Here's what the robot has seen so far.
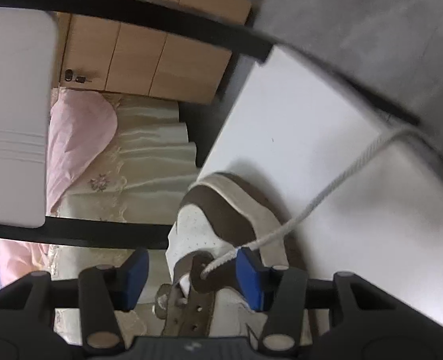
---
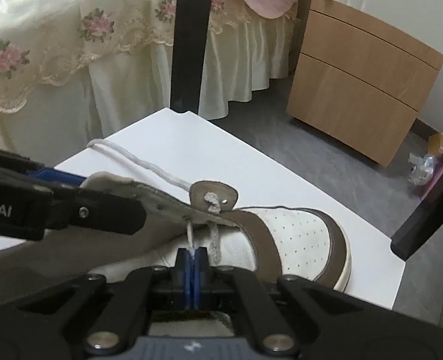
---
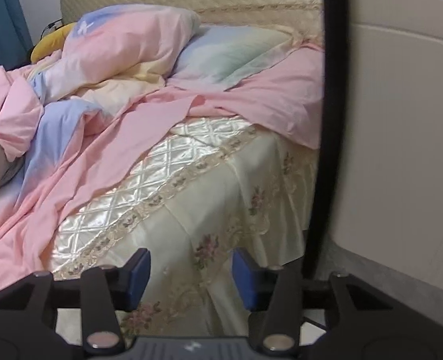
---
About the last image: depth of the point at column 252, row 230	57.1 cm
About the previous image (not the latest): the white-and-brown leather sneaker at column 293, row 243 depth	18.3 cm
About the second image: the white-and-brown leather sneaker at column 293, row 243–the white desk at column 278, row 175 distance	14.8 cm
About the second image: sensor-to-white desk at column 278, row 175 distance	32.3 cm
